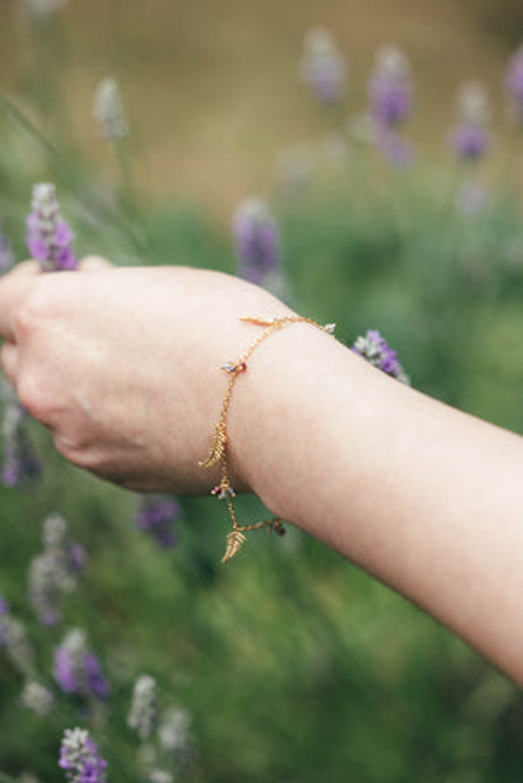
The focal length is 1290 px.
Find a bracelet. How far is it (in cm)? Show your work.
Position in the image: (224, 436)
Opposite edges: (222, 562), (264, 318)
Size in pixels = sqrt((264 - 222)^2 + (562 - 318)^2) = 248 px
True size: about 7.6 cm
Depth = focal length * true size / size in pixels = 1290 * 7.6 / 248 = 39.5 cm
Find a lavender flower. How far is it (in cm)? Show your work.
Position in the image: (54, 571)
Opposite edges: (46, 625), (63, 520)
Size in pixels = sqrt((63 - 46)^2 + (625 - 520)^2) = 106 px
True size: about 3.9 cm
Depth = focal length * true size / size in pixels = 1290 * 3.9 / 106 = 47.5 cm
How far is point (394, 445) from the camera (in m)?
0.35
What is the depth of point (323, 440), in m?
0.36
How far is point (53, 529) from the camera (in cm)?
46.5
